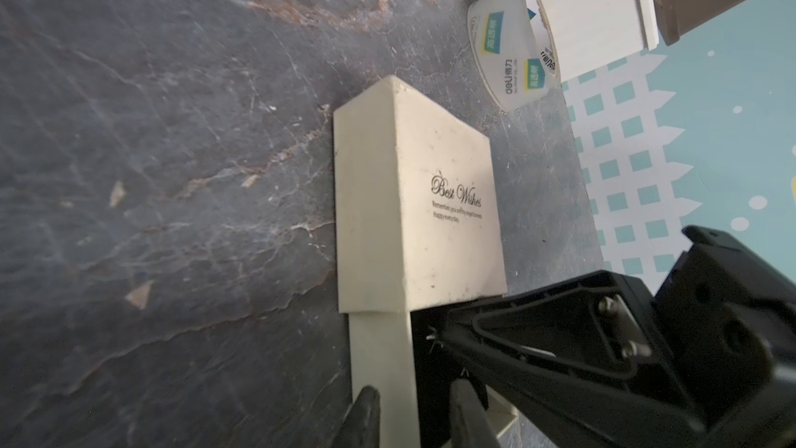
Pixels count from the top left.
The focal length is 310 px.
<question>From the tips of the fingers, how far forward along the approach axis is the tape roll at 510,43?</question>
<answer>Approximately 23.8 cm</answer>
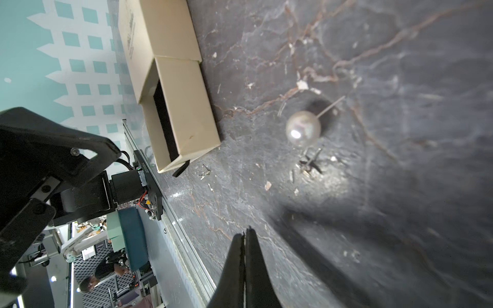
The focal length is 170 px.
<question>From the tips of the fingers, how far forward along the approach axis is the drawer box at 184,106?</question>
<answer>Approximately 5.4 cm</answer>
